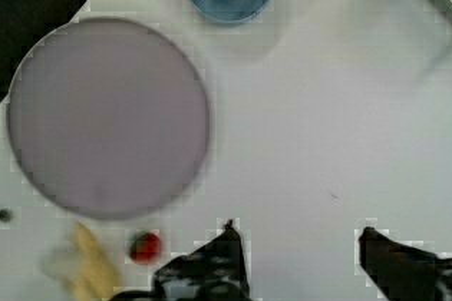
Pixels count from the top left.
Looking through the camera, the purple plate near (106, 119) is about 46.8 centimetres away.
For the strawberry near (145, 245), the width is 3.7 centimetres.
